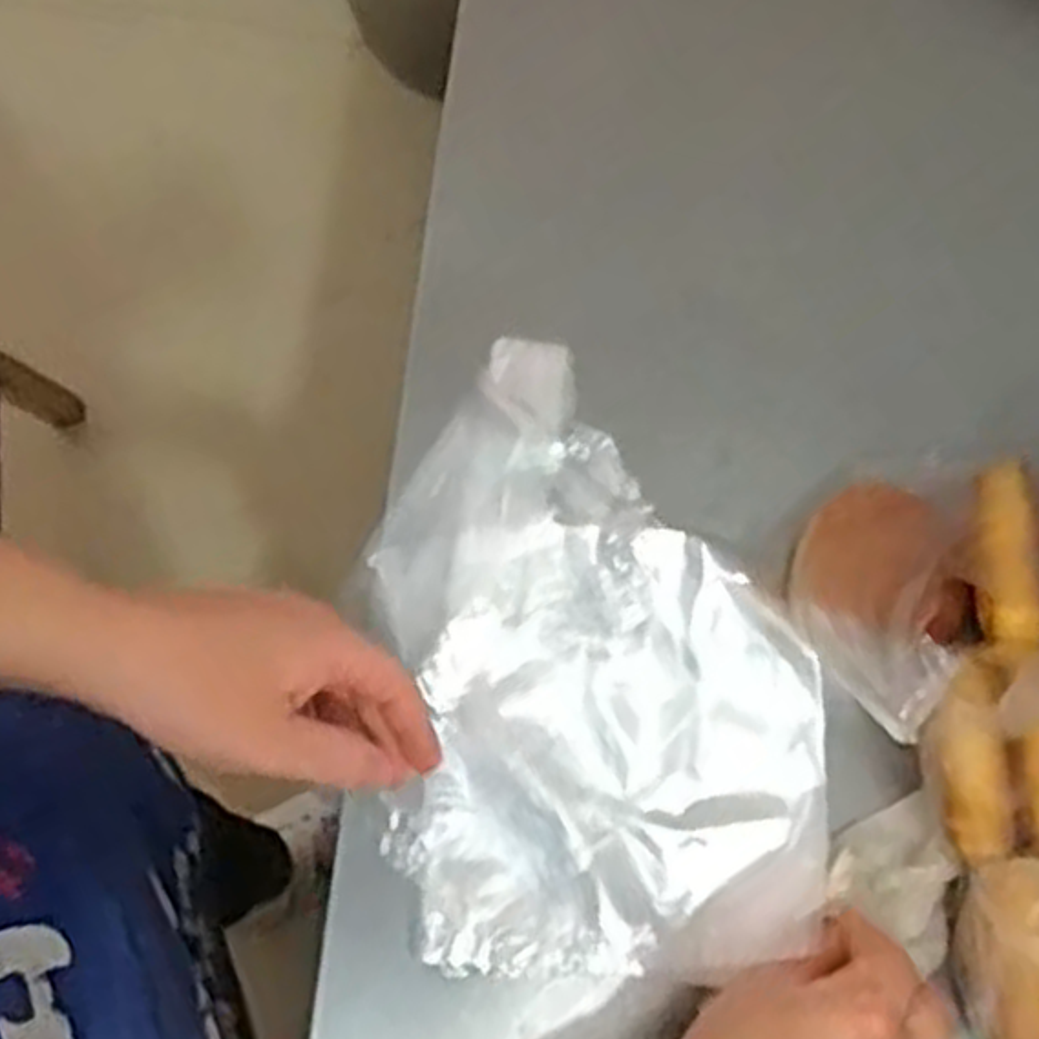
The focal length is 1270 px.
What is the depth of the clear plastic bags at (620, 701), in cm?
57.2
